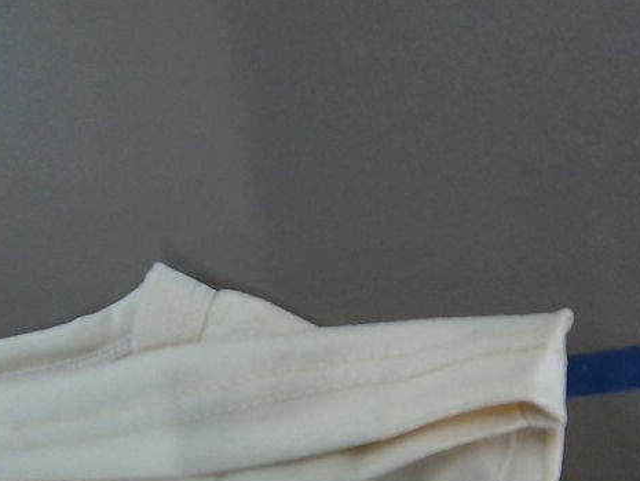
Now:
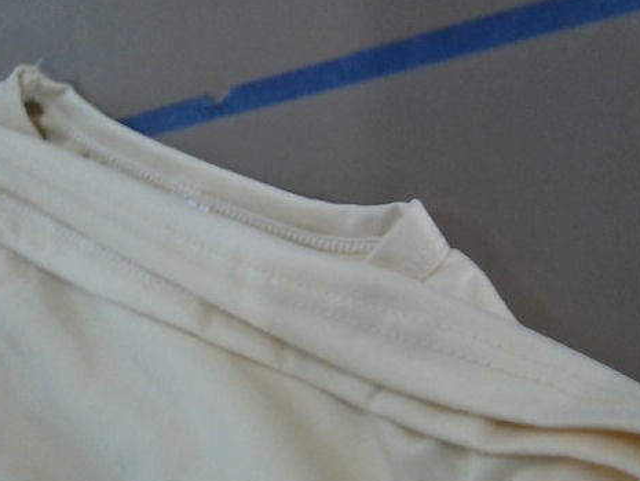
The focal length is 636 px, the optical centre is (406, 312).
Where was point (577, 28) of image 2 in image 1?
out of view
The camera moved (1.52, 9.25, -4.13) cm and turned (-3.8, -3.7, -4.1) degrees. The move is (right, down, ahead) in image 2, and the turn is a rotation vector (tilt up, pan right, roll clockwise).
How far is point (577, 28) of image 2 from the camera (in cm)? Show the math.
Same point in image 1: out of view, so can't triangulate
Depth by eye ≈ 18.0 cm
